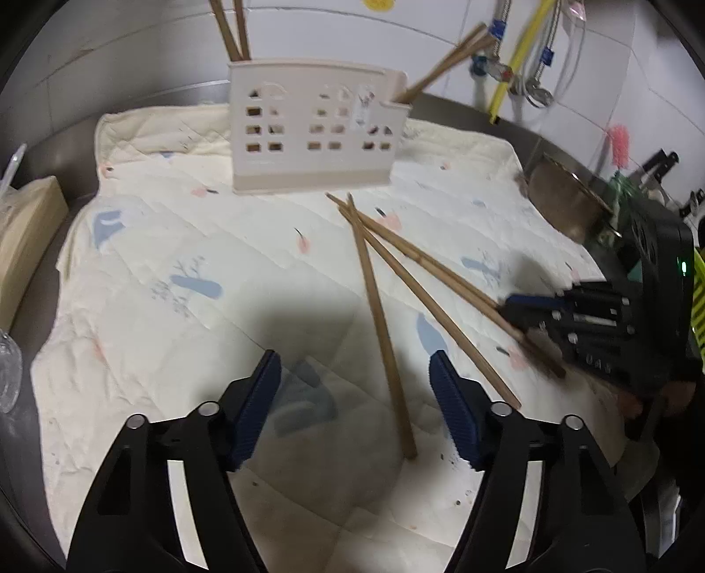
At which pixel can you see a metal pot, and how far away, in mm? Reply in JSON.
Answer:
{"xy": [568, 198], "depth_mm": 320}

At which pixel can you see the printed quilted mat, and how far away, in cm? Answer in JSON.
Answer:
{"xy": [198, 246], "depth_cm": 20.1}

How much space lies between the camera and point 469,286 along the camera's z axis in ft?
0.718

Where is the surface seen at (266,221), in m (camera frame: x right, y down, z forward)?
(-0.081, -0.059, 0.237)

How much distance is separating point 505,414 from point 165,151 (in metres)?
0.404

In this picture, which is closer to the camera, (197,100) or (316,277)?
(316,277)

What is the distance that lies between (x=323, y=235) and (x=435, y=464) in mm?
197

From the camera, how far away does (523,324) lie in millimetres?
184

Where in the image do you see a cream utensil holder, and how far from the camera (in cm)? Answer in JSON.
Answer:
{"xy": [315, 134], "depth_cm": 23.6}

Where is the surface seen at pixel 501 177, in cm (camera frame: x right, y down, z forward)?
(28.8, -21.2, 44.9)

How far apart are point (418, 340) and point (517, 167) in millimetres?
520

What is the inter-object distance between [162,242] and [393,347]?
0.696 feet

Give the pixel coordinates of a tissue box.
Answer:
[24,229]

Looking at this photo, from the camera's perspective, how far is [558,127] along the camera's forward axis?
423 millimetres

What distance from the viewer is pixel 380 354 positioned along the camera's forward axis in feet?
0.554

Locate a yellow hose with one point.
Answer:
(520, 57)

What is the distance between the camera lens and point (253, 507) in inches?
3.72

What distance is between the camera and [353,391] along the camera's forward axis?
0.493 ft

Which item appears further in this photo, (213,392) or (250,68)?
(250,68)

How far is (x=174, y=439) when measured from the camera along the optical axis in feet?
0.199

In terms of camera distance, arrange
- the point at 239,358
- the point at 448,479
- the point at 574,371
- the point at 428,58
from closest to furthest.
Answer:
the point at 448,479 < the point at 239,358 < the point at 574,371 < the point at 428,58

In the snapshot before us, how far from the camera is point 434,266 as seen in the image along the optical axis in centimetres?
22.6
